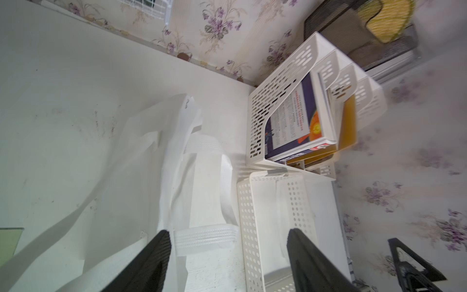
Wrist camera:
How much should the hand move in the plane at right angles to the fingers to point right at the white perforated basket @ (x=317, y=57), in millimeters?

194 to the right, 85 up

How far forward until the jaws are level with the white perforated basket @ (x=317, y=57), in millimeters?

347

